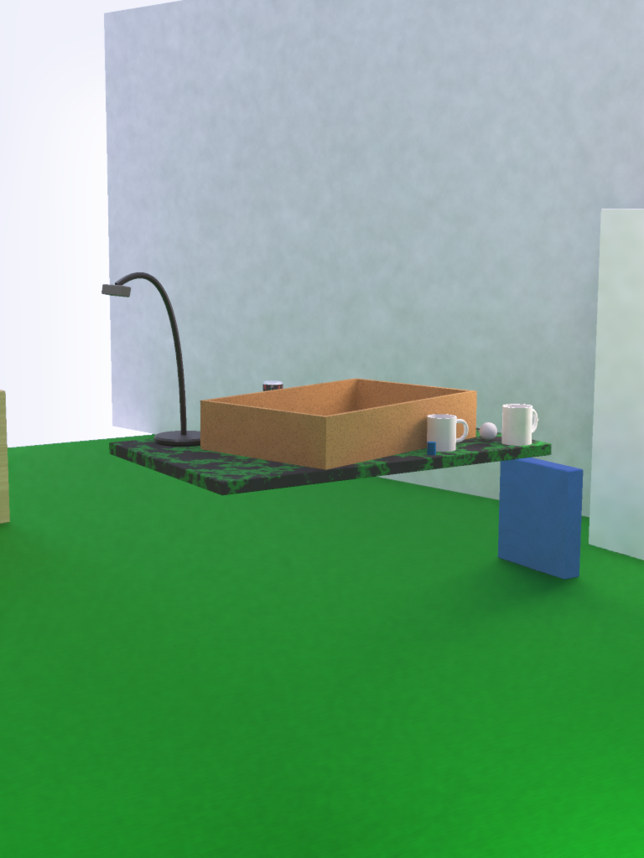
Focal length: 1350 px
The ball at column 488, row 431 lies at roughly 3.41 meters from the camera.
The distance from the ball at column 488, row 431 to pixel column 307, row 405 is 0.49 meters.
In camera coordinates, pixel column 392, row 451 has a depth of 3.22 meters.
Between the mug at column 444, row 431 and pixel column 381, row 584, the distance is 1.73 meters.
